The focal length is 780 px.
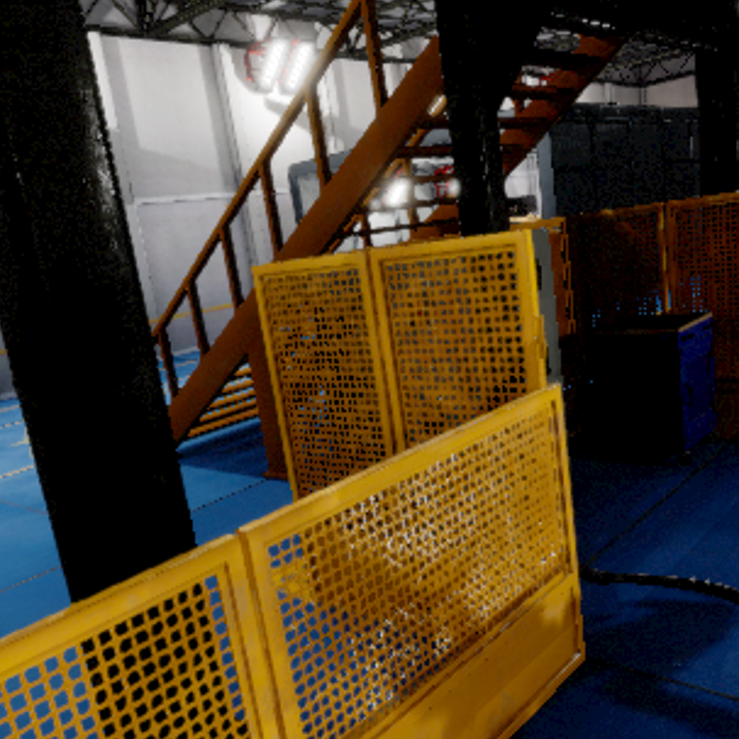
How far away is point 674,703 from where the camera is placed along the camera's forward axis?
3.54 metres

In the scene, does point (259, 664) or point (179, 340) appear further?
point (179, 340)

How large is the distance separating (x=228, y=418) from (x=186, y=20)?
507 inches

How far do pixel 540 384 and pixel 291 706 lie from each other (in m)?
1.93

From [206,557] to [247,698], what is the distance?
51cm

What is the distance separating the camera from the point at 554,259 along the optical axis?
775 centimetres

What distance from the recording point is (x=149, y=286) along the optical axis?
66.9ft

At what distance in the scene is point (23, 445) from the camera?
12.1 meters

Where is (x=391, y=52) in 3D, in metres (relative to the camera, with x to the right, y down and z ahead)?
(0.78, -10.80, 27.70)

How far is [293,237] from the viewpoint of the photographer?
290 inches

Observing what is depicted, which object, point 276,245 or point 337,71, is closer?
point 276,245

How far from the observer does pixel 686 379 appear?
21.8 feet

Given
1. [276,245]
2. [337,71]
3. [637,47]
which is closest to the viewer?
[276,245]

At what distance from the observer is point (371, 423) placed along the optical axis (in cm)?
458

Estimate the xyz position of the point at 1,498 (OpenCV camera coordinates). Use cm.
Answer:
(-429, 153, 911)

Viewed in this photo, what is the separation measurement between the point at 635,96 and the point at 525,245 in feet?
141

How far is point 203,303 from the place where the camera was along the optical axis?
21897mm

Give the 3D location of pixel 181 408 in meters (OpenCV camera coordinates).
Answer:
(-2.22, 0.49, 9.28)

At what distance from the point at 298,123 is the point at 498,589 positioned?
2287cm

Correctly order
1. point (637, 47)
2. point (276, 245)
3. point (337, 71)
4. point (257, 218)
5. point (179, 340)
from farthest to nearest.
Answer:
point (637, 47), point (337, 71), point (257, 218), point (179, 340), point (276, 245)

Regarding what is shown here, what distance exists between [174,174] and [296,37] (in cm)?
656

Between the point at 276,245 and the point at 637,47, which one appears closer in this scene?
the point at 276,245

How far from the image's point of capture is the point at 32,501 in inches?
346
